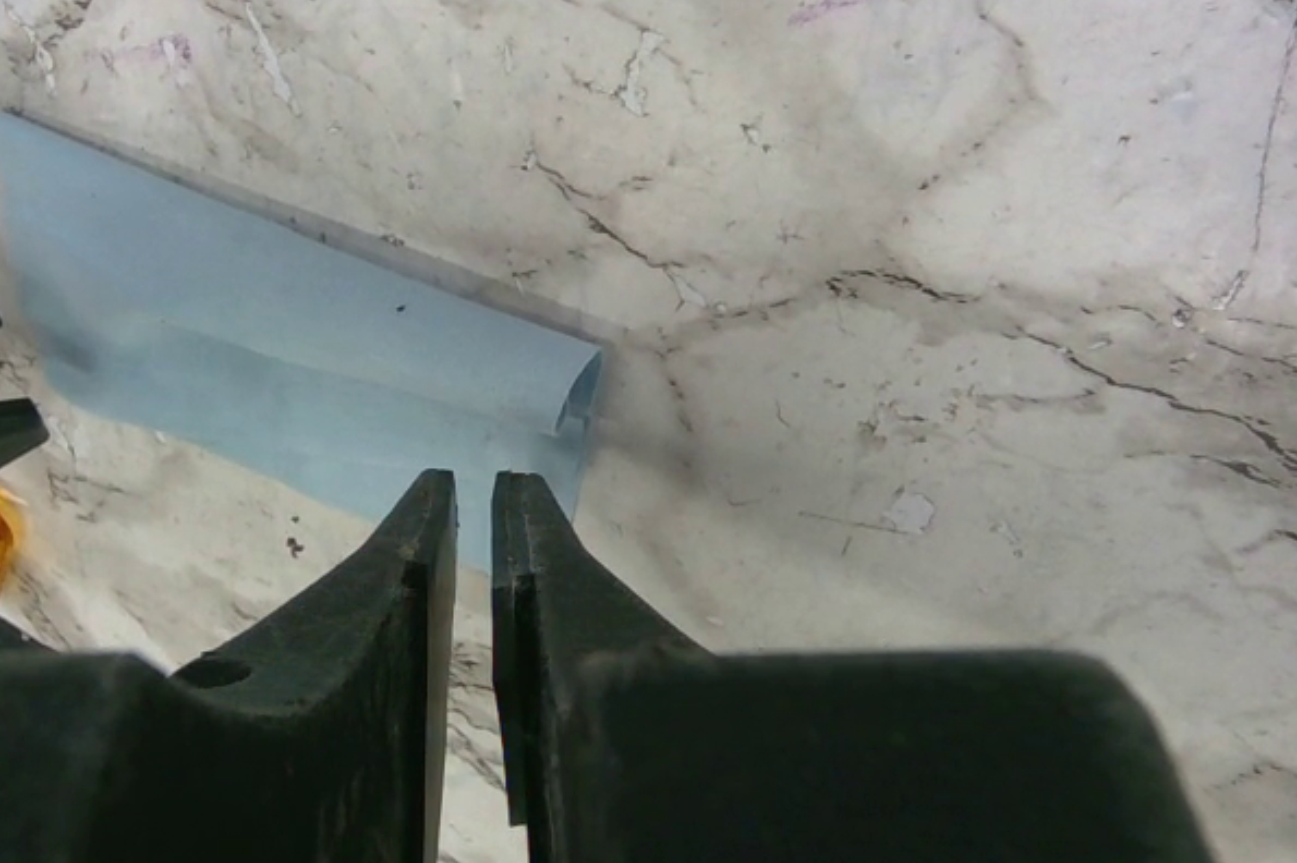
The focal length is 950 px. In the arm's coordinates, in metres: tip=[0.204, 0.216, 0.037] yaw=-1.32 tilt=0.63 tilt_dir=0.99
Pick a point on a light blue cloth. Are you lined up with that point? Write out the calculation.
Light blue cloth: at (234, 336)
Going straight down, the gripper lands at: (531, 436)
Offset right in the picture ~ -0.066 m
Offset up in the picture ~ 0.007 m
Picture right, in the arm's axes = (cos(yaw), sin(yaw)) = (cos(-1.32), sin(-1.32)) = (0.248, -0.969)
Picture up, in the arm's axes = (-sin(yaw), cos(yaw)) = (0.969, 0.248)
Move = offset right * picture right + offset up * picture up = -0.066 * (0.248, -0.969) + 0.007 * (0.969, 0.248) = (-0.010, 0.066) m
New position = tip + move = (0.204, 0.216) + (-0.010, 0.066) = (0.194, 0.282) m
Length of the move = sqrt((-0.010)**2 + 0.066**2) = 0.067 m
Lined up (within 0.02 m)? 0.067 >= 0.02, so no
